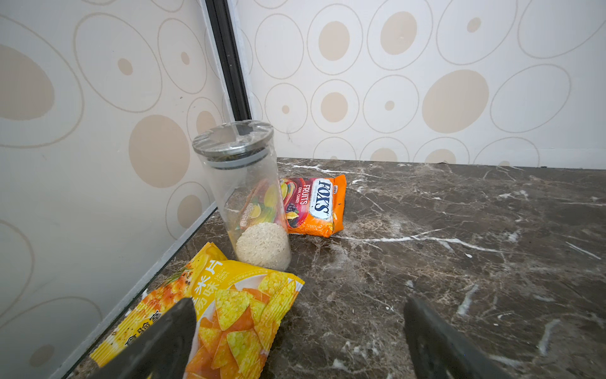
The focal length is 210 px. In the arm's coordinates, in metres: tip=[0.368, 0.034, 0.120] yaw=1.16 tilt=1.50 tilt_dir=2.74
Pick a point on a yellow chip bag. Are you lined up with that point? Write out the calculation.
Yellow chip bag: pixel (243, 296)
Spot straight below the gripper: below the image
Gap right in the image ~ -0.057 m
Gap up in the image ~ 0.058 m
Image right, in the arm's axes = (cos(yaw), sin(yaw)) = (cos(1.16), sin(1.16)) = (0.399, 0.917)
Image up, in the arm's axes = (-sin(yaw), cos(yaw)) = (-0.917, 0.399)
Move = gap right * image right + gap up * image up = -0.057 * (0.399, 0.917) + 0.058 * (-0.917, 0.399) = (-0.076, -0.029) m
Goal = tip + move = (0.368, 0.034) + (-0.076, -0.029) = (0.292, 0.005) m
Distance to move = sqrt((-0.076)**2 + (-0.029)**2) = 0.081 m
Lined up (within 0.02 m)? 0.081 >= 0.02, so no
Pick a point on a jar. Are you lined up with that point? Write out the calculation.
Jar: pixel (234, 150)
Spot straight below the gripper: below the image
Gap right in the image ~ -0.045 m
Gap up in the image ~ 0.094 m
Image right, in the arm's axes = (cos(yaw), sin(yaw)) = (cos(1.16), sin(1.16)) = (0.399, 0.917)
Image up, in the arm's axes = (-sin(yaw), cos(yaw)) = (-0.917, 0.399)
Move = gap right * image right + gap up * image up = -0.045 * (0.399, 0.917) + 0.094 * (-0.917, 0.399) = (-0.104, -0.004) m
Goal = tip + move = (0.368, 0.034) + (-0.104, -0.004) = (0.264, 0.030) m
Distance to move = sqrt((-0.104)**2 + (-0.004)**2) = 0.104 m
Lined up (within 0.02 m)? 0.104 >= 0.02, so no
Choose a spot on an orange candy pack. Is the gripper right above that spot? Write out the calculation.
Orange candy pack: pixel (312, 198)
Spot straight below the gripper: below the image
Gap right in the image ~ 0.011 m
Gap up in the image ~ 0.202 m
Image right, in the arm's axes = (cos(yaw), sin(yaw)) = (cos(1.16), sin(1.16)) = (0.399, 0.917)
Image up, in the arm's axes = (-sin(yaw), cos(yaw)) = (-0.917, 0.399)
Move = gap right * image right + gap up * image up = 0.011 * (0.399, 0.917) + 0.202 * (-0.917, 0.399) = (-0.181, 0.091) m
Goal = tip + move = (0.368, 0.034) + (-0.181, 0.091) = (0.187, 0.125) m
Distance to move = sqrt((-0.181)**2 + 0.091**2) = 0.203 m
Lined up (within 0.02 m)? 0.203 >= 0.02, so no
